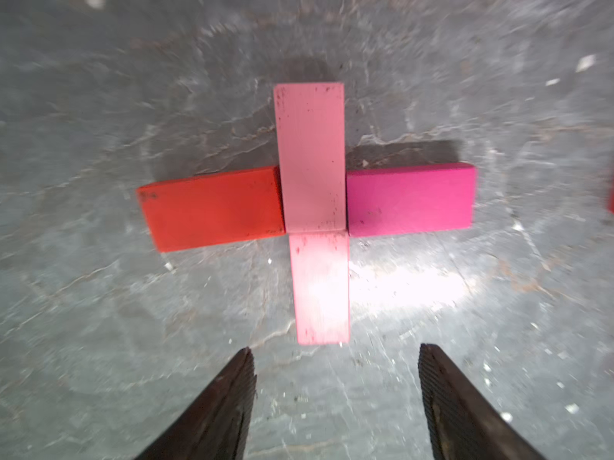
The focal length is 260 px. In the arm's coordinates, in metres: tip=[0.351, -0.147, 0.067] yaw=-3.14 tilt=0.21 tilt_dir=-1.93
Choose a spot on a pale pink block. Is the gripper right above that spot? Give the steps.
Pale pink block: at (320, 286)
Going straight down, the gripper lands at: (332, 302)
Gap right in the image ≈ -0.007 m
Gap up in the image ≈ 0.009 m
Image right, in the arm's axes = (cos(yaw), sin(yaw)) = (cos(-3.14), sin(-3.14)) = (-1.000, -0.002)
Image up, in the arm's axes = (-sin(yaw), cos(yaw)) = (0.002, -1.000)
Move = gap right · image right + gap up · image up = -0.007 · (-1.000, -0.002) + 0.009 · (0.002, -1.000) = (0.007, -0.009) m
Target = tip + move = (0.351, -0.147) + (0.007, -0.009) = (0.358, -0.156) m
Distance to move = √(0.007² + (-0.009)²) = 0.011 m
Lined up (within 0.02 m)? 0.011 < 0.02, so yes
